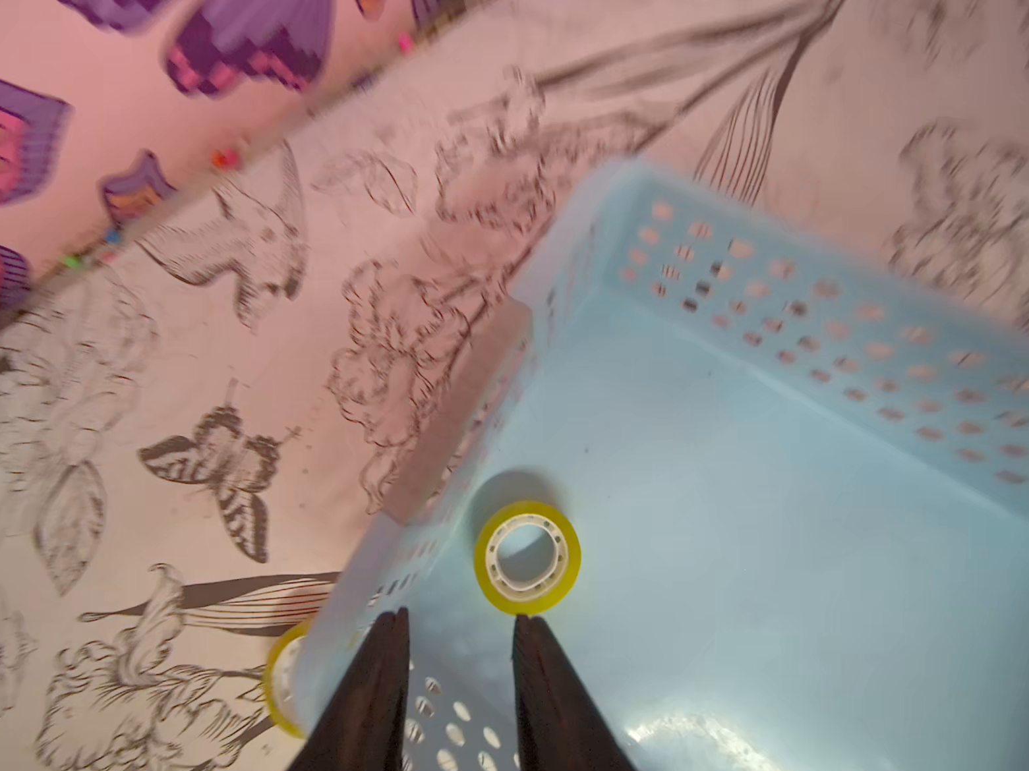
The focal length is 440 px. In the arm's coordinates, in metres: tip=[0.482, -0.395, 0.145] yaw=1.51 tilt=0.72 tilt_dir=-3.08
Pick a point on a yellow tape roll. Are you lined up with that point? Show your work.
Yellow tape roll: at (520, 597)
Spot straight below the gripper: (489, 568)
Offset right in the image ~ 0.014 m
Offset up in the image ~ -0.012 m
Image right, in the arm's axes = (cos(yaw), sin(yaw)) = (cos(1.51), sin(1.51)) = (0.061, 0.998)
Image up, in the arm's axes = (-sin(yaw), cos(yaw)) = (-0.998, 0.061)
Move = offset right * image right + offset up * image up = 0.014 * (0.061, 0.998) + (-0.012) * (-0.998, 0.061) = (0.013, 0.013) m
Target = tip + move = (0.482, -0.395) + (0.013, 0.013) = (0.495, -0.382) m
Length of the move = sqrt(0.013**2 + 0.013**2) = 0.018 m
Lined up (within 0.02 m)? 0.018 < 0.02, so yes
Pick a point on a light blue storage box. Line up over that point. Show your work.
Light blue storage box: at (823, 468)
Spot straight below the gripper: (489, 568)
Offset right in the image ~ 0.151 m
Offset up in the image ~ 0.040 m
Image right, in the arm's axes = (cos(yaw), sin(yaw)) = (cos(1.51), sin(1.51)) = (0.061, 0.998)
Image up, in the arm's axes = (-sin(yaw), cos(yaw)) = (-0.998, 0.061)
Move = offset right * image right + offset up * image up = 0.151 * (0.061, 0.998) + 0.040 * (-0.998, 0.061) = (-0.031, 0.153) m
Target = tip + move = (0.482, -0.395) + (-0.031, 0.153) = (0.451, -0.242) m
Length of the move = sqrt((-0.031)**2 + 0.153**2) = 0.156 m
Lined up before moving (within 0.02 m)? 0.156 >= 0.02, so no
